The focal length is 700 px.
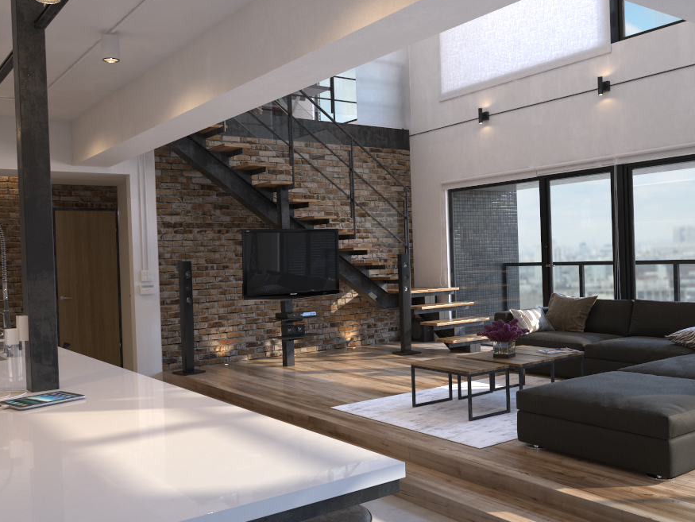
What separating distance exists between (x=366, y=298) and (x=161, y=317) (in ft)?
8.33

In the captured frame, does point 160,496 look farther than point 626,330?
No

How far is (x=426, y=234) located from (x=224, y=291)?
117 inches

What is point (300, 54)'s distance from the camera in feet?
11.9

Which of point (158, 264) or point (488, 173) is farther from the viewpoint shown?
point (488, 173)

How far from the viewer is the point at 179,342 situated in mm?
7950

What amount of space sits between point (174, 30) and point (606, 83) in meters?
4.67

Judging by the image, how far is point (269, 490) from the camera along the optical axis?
1.46 metres

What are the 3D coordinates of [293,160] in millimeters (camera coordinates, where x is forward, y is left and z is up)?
(7647, 582, 1090)

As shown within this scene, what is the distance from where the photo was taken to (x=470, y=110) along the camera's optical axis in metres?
8.91

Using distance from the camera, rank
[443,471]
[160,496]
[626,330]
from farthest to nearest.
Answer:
1. [626,330]
2. [443,471]
3. [160,496]

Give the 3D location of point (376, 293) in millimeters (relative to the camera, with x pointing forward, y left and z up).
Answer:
(8952, -365, -415)

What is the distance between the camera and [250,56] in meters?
4.08

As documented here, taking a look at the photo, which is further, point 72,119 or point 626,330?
point 72,119

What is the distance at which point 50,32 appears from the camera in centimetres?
452

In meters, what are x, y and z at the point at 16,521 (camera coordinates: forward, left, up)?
(1.35, 0.63, -0.49)

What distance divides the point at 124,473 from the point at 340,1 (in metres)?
2.46

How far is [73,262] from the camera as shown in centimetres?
899

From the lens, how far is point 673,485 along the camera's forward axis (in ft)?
11.3

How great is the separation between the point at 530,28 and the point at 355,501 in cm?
757

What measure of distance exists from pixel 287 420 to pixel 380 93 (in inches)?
212

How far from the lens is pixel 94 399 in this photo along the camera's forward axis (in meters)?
2.56

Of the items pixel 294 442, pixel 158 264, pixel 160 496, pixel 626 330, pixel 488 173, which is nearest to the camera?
pixel 160 496
